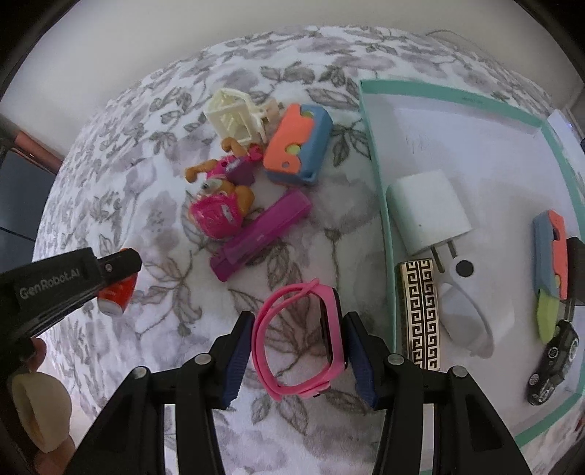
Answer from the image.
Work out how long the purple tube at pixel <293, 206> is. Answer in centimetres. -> 8.0 cm
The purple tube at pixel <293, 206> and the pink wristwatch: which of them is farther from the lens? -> The purple tube
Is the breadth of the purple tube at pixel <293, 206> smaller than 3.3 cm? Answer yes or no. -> Yes
